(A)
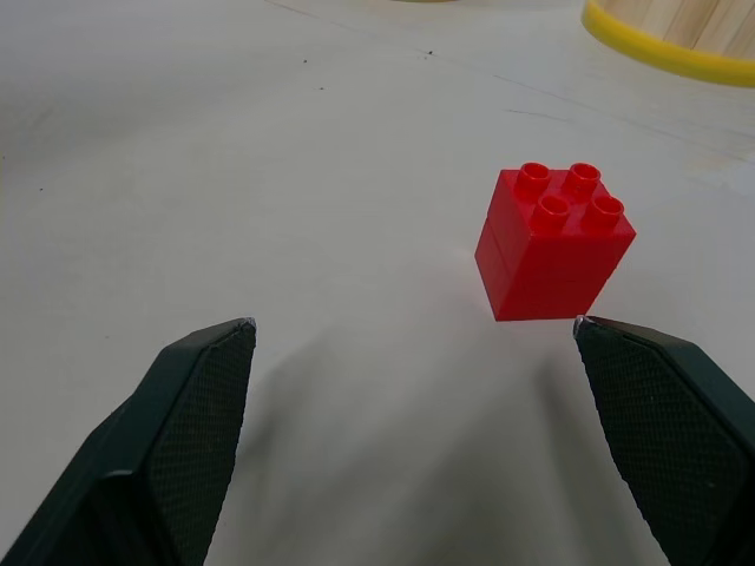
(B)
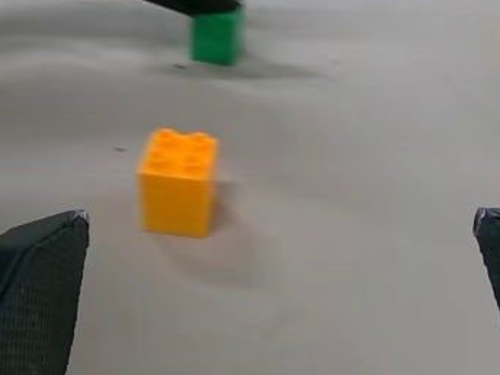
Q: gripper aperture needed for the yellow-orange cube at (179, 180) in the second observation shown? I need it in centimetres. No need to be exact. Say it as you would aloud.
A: three centimetres
